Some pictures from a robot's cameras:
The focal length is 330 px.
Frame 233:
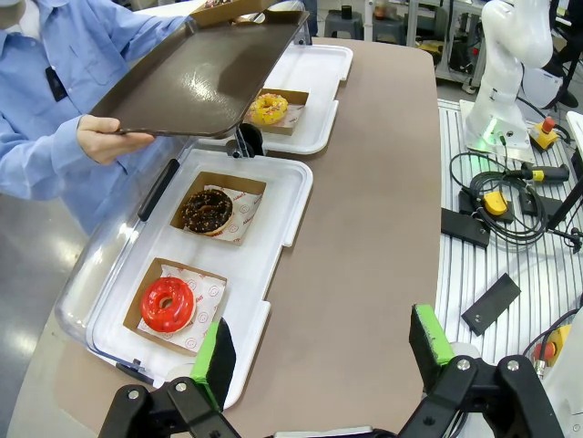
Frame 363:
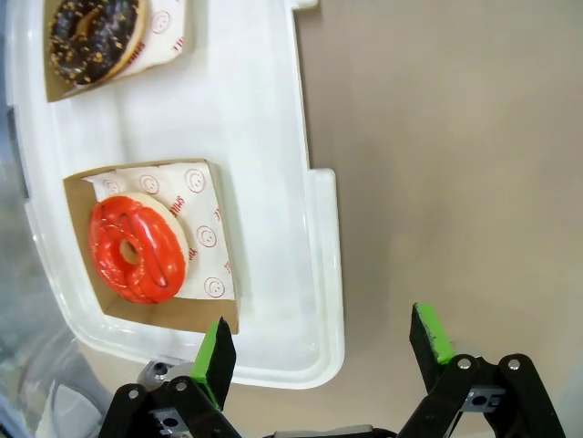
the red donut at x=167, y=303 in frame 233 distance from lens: 48.3 cm.
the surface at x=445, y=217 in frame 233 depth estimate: 70.4 cm.
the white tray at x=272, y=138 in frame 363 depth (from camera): 20.0 cm.
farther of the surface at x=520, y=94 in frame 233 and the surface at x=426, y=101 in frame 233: The surface at x=520, y=94 in frame 233.
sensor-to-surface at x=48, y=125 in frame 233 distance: 49.7 cm.
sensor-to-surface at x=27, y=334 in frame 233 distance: 135.4 cm.
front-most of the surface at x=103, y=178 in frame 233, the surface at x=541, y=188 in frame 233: The surface at x=103, y=178 in frame 233.
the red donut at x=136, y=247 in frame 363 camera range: 22.1 cm.
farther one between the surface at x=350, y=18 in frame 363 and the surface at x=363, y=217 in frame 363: The surface at x=363, y=217 in frame 363.
